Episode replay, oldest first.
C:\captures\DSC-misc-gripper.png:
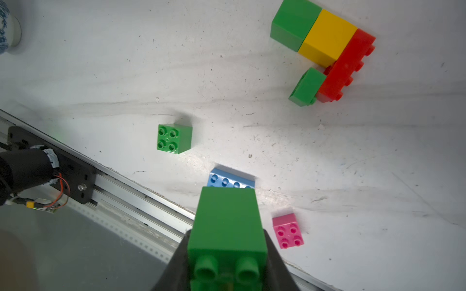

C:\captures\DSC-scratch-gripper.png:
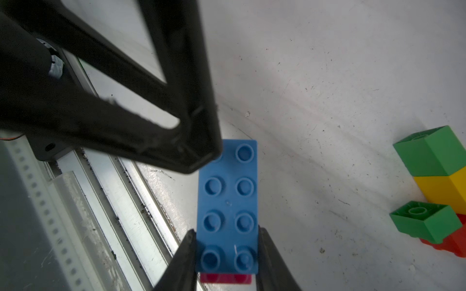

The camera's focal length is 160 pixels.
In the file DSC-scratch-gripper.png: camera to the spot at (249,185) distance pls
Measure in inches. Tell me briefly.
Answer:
3.5 inches.
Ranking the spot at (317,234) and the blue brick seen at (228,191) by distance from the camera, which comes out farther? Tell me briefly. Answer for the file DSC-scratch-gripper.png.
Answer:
It's the spot at (317,234).
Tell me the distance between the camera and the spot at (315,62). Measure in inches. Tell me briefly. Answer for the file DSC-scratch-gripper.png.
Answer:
The spot at (315,62) sits about 8.4 inches away.
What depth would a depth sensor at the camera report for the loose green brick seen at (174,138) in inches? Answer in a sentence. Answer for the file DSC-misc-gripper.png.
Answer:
The camera is 8.1 inches from the loose green brick seen at (174,138).
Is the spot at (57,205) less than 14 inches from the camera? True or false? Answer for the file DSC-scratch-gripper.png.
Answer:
true
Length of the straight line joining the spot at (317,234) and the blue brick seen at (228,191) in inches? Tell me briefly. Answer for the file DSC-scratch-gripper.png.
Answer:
It comes to 5.7 inches.
